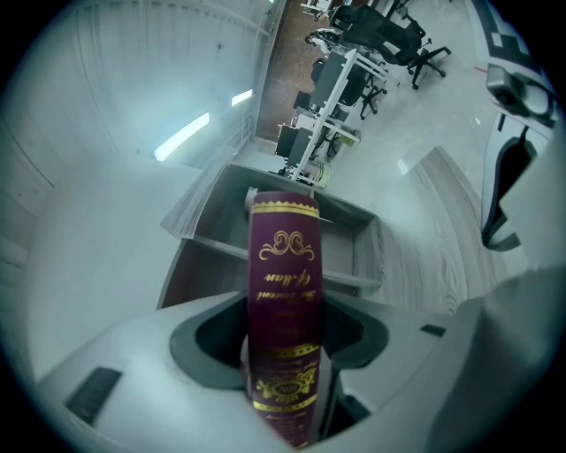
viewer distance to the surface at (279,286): 8 cm
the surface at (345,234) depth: 54 cm
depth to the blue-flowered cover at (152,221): no blue-flowered cover in this image
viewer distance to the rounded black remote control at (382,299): not in frame
